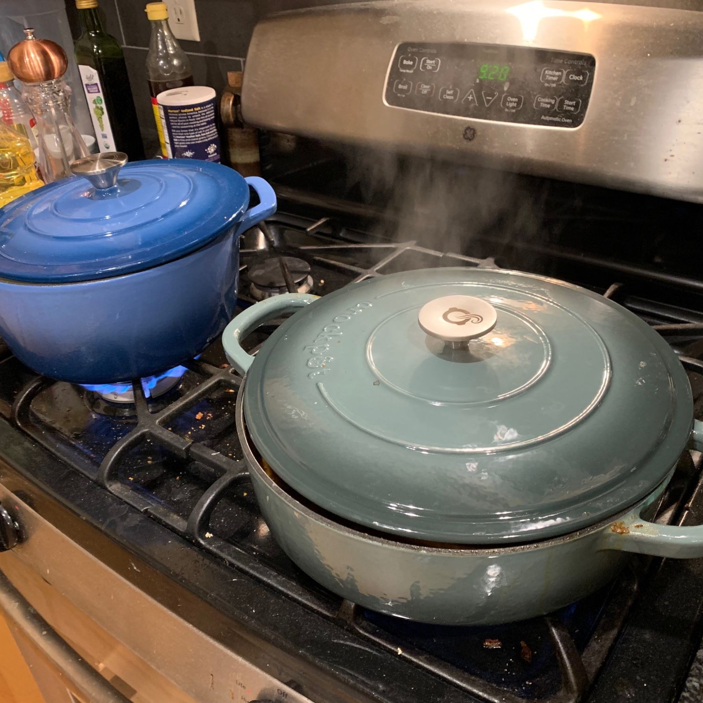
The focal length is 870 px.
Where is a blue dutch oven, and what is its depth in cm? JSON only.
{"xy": [107, 265], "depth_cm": 77.2}
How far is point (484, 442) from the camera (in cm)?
62.7
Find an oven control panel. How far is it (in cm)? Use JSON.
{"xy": [491, 81], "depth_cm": 96.1}
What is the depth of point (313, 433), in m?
0.645
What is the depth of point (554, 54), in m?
0.925
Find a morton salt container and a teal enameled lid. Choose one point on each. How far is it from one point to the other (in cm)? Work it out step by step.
Morton salt container: pixel (190, 123), depth: about 116.2 cm
Teal enameled lid: pixel (468, 407), depth: about 64.7 cm
Offset across the image: about 45.6 cm
Depth offset = 116.2 - 64.7 = 51.5 cm
Total distance = sqrt(offset across the image^2 + depth offset^2) = sqrt(45.6^2 + 51.5^2) = 68.8 cm
